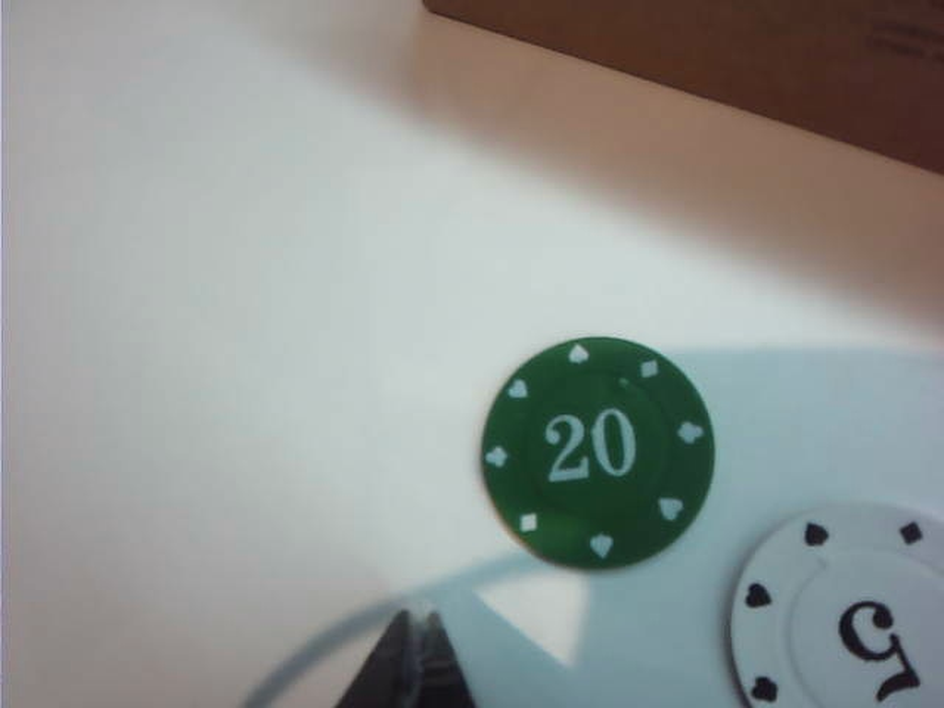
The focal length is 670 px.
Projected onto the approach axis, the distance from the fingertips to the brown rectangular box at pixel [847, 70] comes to 4.8cm.
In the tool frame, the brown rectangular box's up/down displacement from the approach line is 6.5cm up.
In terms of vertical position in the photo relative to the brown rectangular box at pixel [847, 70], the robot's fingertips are further down.
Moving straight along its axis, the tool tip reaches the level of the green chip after 2.6cm.
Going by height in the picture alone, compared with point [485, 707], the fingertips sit higher.
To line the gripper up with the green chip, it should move 2.8cm to the right and 1.0cm up.
